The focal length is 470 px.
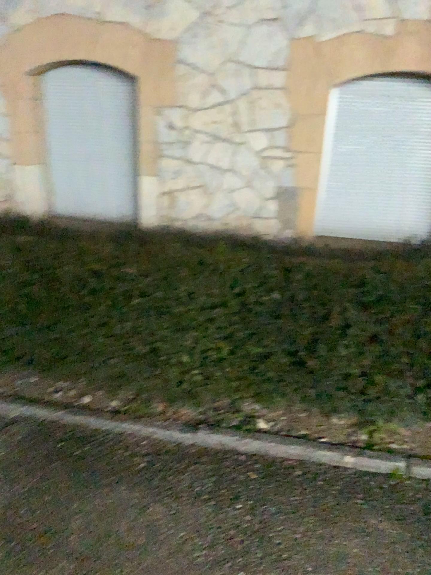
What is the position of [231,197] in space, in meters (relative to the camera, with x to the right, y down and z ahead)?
(0.17, -0.87, 4.93)

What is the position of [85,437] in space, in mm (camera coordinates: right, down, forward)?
(-588, 712, 2156)

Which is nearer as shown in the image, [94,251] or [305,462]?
[305,462]

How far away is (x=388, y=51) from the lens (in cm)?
427

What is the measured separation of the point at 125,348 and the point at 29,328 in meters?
0.46

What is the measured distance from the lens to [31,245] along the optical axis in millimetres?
2199

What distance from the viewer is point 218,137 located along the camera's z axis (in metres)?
4.80

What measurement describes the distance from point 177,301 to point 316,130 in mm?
3237

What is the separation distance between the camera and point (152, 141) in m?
4.86

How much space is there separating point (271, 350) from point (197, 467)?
1.91 ft

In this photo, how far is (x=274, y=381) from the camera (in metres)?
2.06

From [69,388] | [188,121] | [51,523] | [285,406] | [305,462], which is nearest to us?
[51,523]

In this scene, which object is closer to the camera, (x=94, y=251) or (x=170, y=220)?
(x=94, y=251)

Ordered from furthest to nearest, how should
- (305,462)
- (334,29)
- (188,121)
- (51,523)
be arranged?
(188,121), (334,29), (305,462), (51,523)

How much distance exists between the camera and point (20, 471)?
1958 millimetres

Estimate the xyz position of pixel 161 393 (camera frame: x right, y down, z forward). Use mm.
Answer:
(-250, 528, 2242)

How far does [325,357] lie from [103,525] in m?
1.06

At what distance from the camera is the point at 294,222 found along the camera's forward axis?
16.1 feet

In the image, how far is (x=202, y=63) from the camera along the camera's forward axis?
4.59m

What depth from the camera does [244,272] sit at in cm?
202

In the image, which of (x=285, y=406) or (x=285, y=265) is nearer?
(x=285, y=265)

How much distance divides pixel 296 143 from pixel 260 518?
3.75m

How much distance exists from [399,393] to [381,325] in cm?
31
